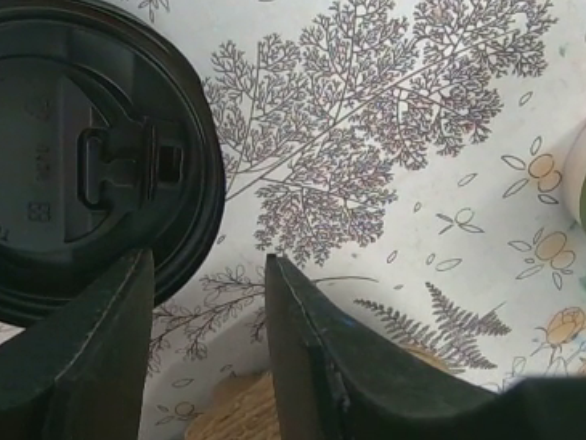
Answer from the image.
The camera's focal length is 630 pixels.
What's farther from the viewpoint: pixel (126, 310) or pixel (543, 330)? pixel (543, 330)
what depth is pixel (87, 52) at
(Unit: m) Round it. 0.15
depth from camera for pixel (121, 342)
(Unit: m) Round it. 0.09
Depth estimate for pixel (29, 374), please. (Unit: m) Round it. 0.07
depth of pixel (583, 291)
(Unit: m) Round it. 0.27
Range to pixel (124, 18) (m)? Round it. 0.15
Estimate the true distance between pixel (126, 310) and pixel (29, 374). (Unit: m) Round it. 0.03
